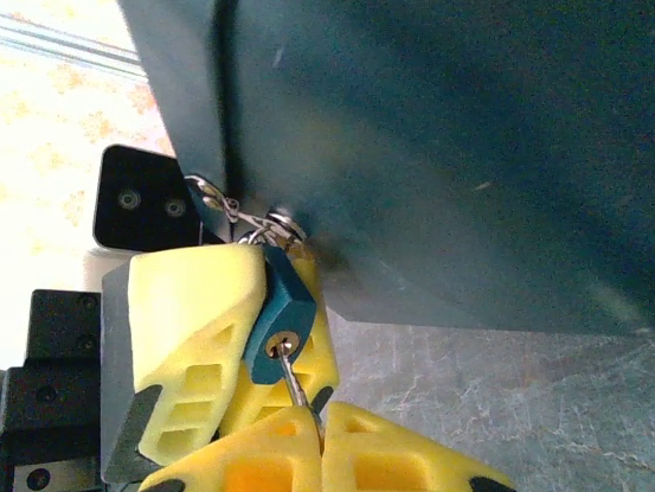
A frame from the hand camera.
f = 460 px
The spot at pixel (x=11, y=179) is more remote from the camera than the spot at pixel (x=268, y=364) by 23.9 in.
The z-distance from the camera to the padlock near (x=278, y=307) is 3.9 in.
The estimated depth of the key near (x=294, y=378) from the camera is 4.1 in.
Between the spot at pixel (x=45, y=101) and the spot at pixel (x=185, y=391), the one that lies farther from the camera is the spot at pixel (x=45, y=101).
